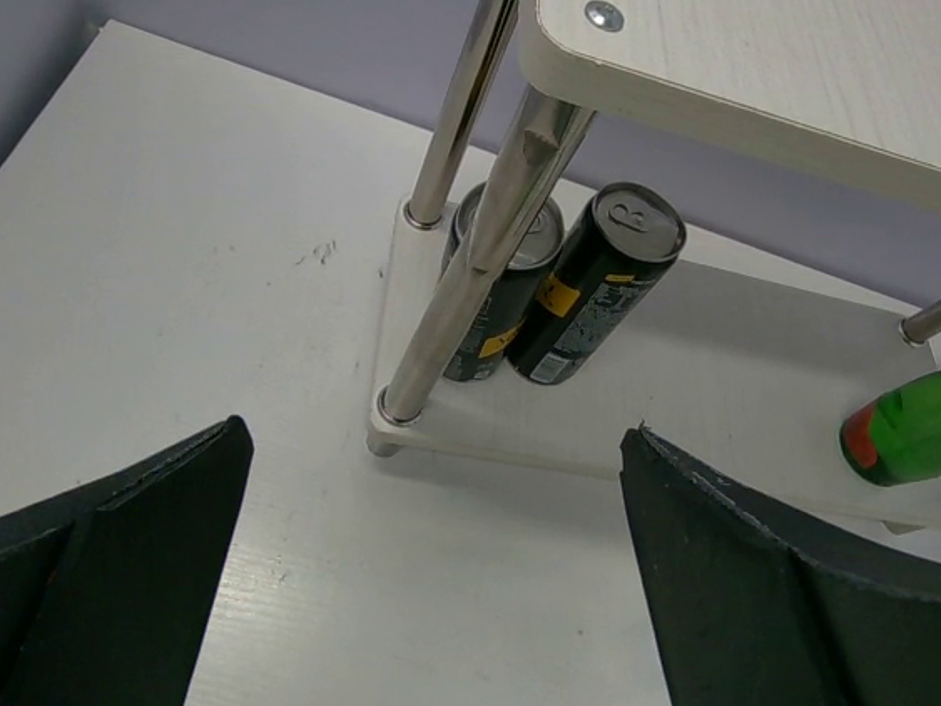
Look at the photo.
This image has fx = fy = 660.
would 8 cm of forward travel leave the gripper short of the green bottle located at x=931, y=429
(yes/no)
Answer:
yes
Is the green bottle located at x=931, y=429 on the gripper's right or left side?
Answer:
right
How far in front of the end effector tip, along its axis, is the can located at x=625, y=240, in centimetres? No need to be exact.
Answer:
18
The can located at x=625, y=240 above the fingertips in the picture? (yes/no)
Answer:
yes
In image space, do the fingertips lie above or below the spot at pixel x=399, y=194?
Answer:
below
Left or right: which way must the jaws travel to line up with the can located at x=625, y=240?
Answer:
right
